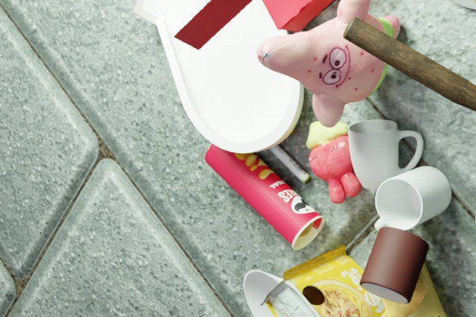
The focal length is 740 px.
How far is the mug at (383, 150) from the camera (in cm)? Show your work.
Opposite edges: (349, 150), (423, 150)
True size across the view ≈ 10.8 cm
Size in the image = 423 − 349 = 74 px
Depth = focal length × true size / size in the image = 740 × 10.8 / 74 = 108.0 cm
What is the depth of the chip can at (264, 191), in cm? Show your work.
Opposite edges: (214, 144), (311, 240)
True size across the view ≈ 22.3 cm
Size in the image = √((311 − 214)² + (240 − 144)²) = 136 px
Depth = focal length × true size / size in the image = 740 × 22.3 / 136 = 121.3 cm
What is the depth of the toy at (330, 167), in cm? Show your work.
Opposite edges: (318, 121), (339, 203)
True size across the view ≈ 12.9 cm
Size in the image = √((339 − 318)² + (203 − 121)²) = 85 px
Depth = focal length × true size / size in the image = 740 × 12.9 / 85 = 112.3 cm
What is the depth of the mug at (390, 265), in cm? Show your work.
Opposite edges: (408, 231), (383, 298)
True size across the view ≈ 10.0 cm
Size in the image = √((408 − 383)² + (298 − 231)²) = 72 px
Depth = focal length × true size / size in the image = 740 × 10.0 / 72 = 102.8 cm
